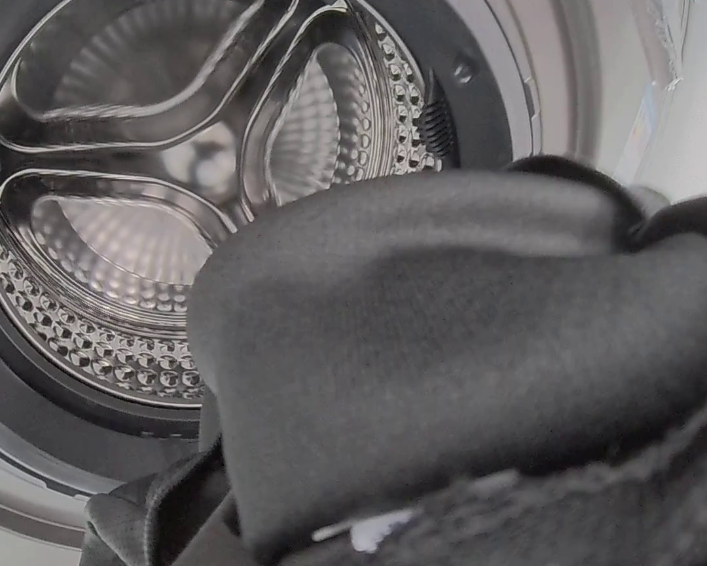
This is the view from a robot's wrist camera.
How far off is the drum @ (133, 216) from whoever took this picture? Measure in millimeters. Answer in a sentence. From the viewpoint of this photo, the drum @ (133, 216) is 344 mm away.
The spot at pixel (269, 142): less than 300 mm from camera? No
depth check: the spot at pixel (451, 154) beyond the spot at pixel (158, 99)? No
Which of the spot at pixel (103, 128) and the spot at pixel (178, 181) is at the front, depth-wise? Answer in a sentence. Looking at the spot at pixel (103, 128) and the spot at pixel (178, 181), the camera sits closer to the spot at pixel (103, 128).
Tell me: the spot at pixel (162, 123) or the spot at pixel (325, 86), which is nearer the camera? Answer in a sentence. In this photo, of the spot at pixel (162, 123) and the spot at pixel (325, 86), the one closer to the camera is the spot at pixel (162, 123).
Report the point-to-point distance between the spot at pixel (325, 86) and the drum @ (133, 216). Measure in millimeters. Answer in a sentence. The spot at pixel (325, 86) and the drum @ (133, 216) are 289 mm apart.
What distance separates the spot at pixel (103, 128) from the spot at pixel (178, 181)? Measure in millimeters. Answer in a sentence. distance from the spot at pixel (103, 128) to the spot at pixel (178, 181) is roughly 100 mm
